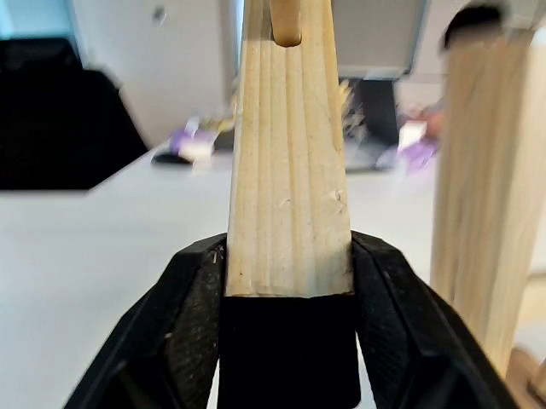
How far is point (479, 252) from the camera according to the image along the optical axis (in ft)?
0.35

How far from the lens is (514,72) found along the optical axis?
0.08 m

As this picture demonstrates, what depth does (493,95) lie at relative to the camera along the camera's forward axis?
85 mm

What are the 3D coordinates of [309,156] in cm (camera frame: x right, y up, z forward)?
(1.0, 2.5, 9.8)

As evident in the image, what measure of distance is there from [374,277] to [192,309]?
1.85 inches

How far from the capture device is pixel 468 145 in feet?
0.33

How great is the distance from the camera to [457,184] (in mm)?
108

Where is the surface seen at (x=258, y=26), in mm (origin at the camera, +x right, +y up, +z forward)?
(-10, 83, 110)

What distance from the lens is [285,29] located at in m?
0.11

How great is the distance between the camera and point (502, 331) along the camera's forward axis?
11.3 cm

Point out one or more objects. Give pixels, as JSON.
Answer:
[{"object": "bench", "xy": [86, 239]}]

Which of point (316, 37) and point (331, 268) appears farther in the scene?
point (316, 37)

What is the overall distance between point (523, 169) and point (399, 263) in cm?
6.0

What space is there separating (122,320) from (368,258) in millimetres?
63

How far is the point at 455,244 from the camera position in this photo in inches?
4.57

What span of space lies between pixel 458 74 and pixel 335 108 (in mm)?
47

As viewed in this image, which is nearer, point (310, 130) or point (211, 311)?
point (211, 311)
